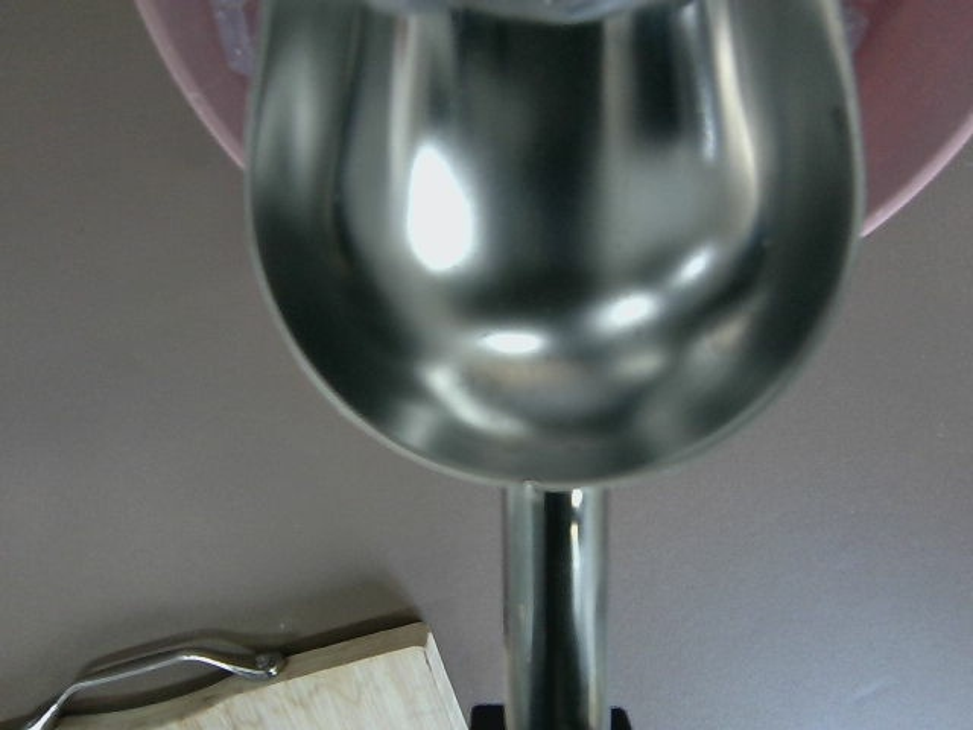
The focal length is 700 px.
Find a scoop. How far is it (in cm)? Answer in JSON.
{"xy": [555, 242], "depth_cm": 12.7}
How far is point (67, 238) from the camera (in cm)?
25.0
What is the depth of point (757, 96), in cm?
12.9
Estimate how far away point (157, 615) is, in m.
0.29
